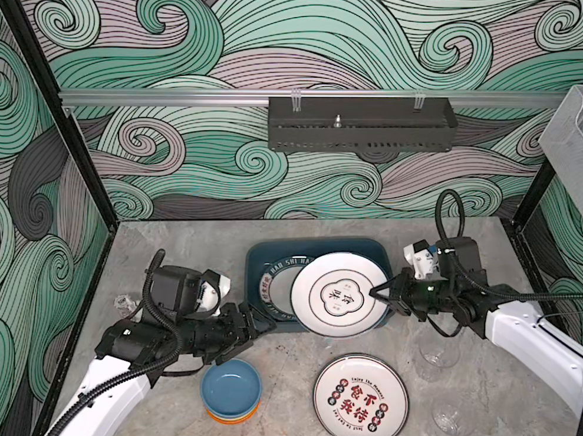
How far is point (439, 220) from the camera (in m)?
0.713
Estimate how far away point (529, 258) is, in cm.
123.5
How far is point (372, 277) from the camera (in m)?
0.874
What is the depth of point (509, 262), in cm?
116.6
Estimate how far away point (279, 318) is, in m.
1.009
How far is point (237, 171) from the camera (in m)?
1.171
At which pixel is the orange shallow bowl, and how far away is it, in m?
(230, 421), 0.811 m
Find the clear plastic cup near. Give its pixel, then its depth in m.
(450, 419), 0.873 m
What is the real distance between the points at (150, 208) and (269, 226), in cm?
35.5
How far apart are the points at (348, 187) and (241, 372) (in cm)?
61.8
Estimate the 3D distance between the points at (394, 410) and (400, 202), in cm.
61.0
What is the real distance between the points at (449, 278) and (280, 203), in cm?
64.8
